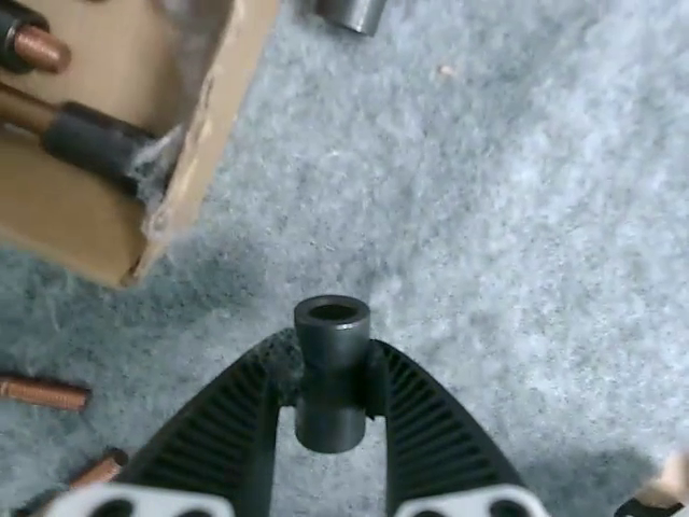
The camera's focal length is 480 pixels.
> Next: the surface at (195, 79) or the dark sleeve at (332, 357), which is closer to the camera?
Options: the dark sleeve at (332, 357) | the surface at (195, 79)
the dark sleeve at (332, 357)
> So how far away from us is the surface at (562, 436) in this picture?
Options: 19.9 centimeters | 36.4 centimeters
19.9 centimeters
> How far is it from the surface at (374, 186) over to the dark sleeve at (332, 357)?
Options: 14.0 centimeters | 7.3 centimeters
7.3 centimeters
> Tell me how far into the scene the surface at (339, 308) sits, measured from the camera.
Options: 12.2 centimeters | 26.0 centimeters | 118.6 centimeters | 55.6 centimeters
12.2 centimeters
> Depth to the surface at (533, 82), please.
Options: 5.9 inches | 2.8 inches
5.9 inches
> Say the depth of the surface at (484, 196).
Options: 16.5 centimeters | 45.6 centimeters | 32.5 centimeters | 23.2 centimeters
16.5 centimeters
